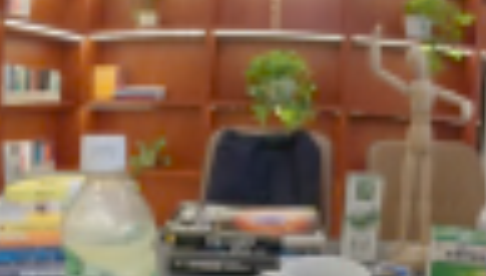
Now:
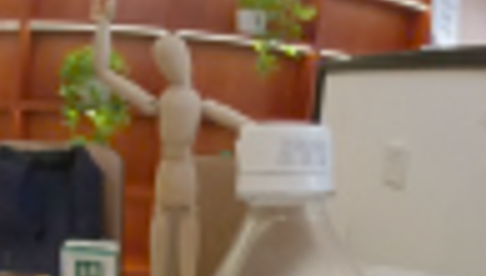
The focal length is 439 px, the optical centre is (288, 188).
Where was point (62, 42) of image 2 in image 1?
[246, 47]
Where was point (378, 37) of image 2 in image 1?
out of view
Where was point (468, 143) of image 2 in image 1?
out of view
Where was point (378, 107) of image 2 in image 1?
out of view
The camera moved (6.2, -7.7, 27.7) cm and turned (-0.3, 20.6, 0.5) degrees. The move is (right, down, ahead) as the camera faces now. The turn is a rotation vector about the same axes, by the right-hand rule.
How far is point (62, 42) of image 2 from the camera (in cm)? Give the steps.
In image 1: (246, 47)
Lens distortion: too large to triangulate
Depth ≈ 208.1 cm
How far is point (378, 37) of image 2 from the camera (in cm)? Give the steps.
In image 1: out of view, so can't triangulate
Depth ≈ 263.8 cm
